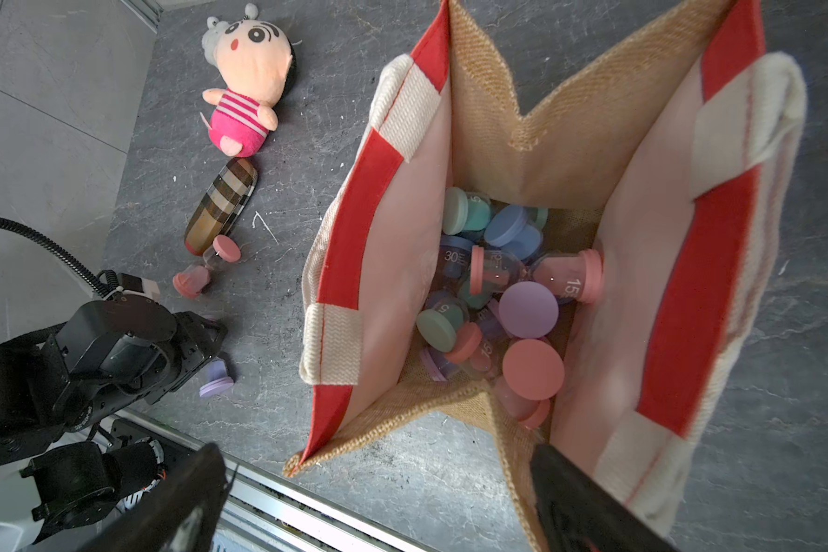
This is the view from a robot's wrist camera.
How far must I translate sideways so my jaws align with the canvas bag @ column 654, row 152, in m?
Right by 0.149m.
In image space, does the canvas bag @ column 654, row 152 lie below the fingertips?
No.
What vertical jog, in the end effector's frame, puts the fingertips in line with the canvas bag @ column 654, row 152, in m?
Up by 0.069m.
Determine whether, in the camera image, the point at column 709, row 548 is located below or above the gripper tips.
Below.
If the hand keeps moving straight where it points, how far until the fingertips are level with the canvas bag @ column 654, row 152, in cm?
About 12.3cm.
